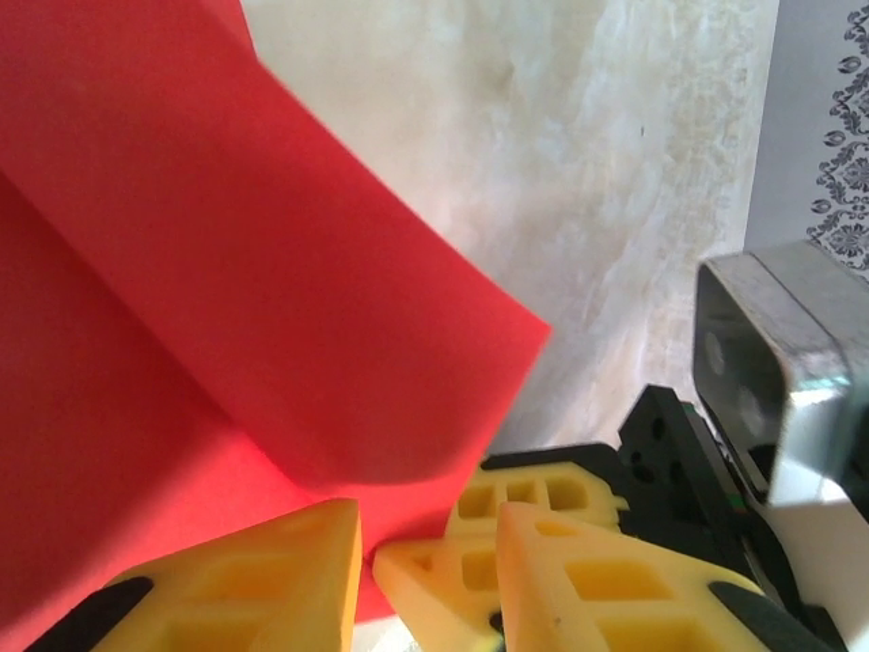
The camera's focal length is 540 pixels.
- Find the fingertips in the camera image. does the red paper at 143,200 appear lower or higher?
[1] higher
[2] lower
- 1
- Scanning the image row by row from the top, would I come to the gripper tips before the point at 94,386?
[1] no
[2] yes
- 1
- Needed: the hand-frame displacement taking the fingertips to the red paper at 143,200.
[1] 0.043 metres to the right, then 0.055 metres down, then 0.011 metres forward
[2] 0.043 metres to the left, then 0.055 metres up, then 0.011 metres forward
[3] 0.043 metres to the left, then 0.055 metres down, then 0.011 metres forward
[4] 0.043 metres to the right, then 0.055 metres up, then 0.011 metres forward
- 2
